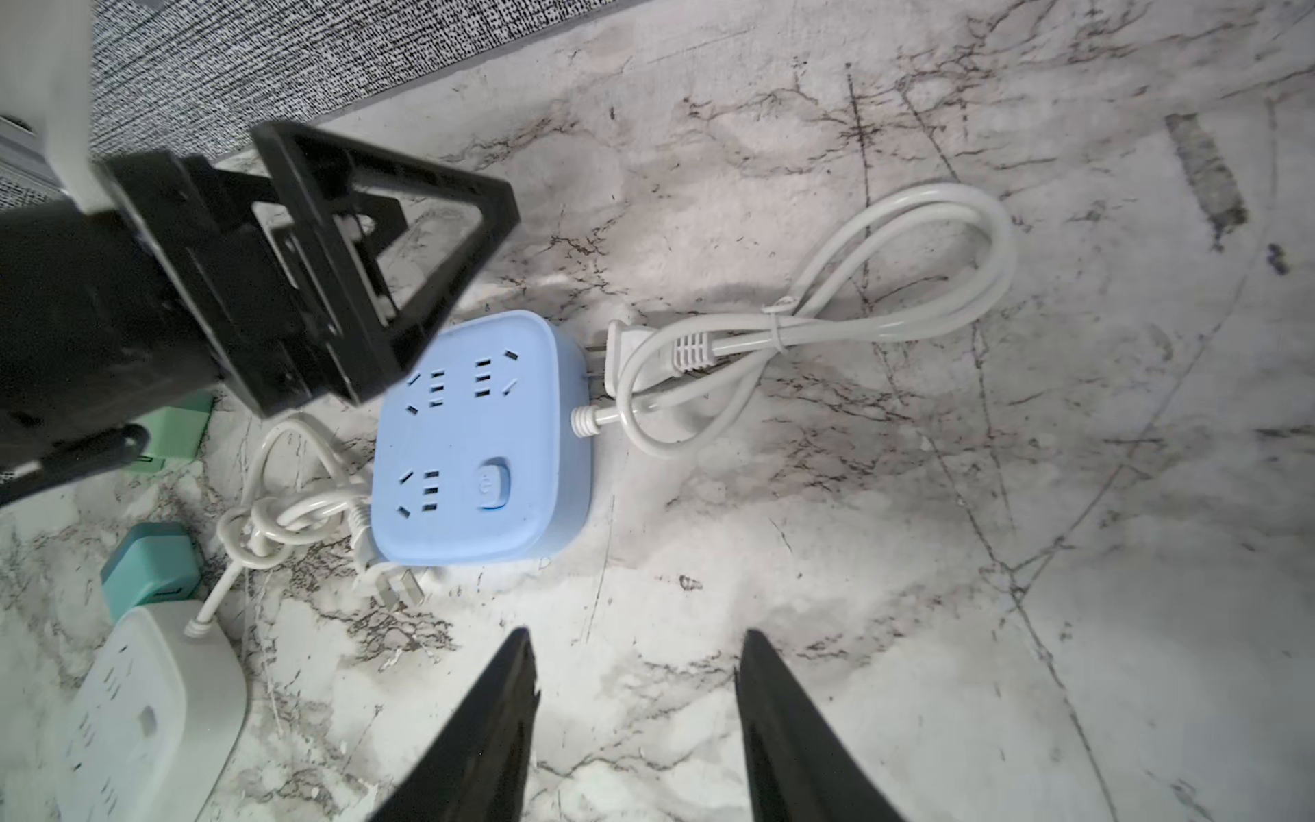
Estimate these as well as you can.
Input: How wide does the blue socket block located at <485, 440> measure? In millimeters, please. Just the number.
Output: 99
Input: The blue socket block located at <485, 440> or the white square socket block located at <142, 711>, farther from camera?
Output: white square socket block
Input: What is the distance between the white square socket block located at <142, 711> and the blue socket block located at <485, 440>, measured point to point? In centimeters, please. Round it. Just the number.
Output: 23
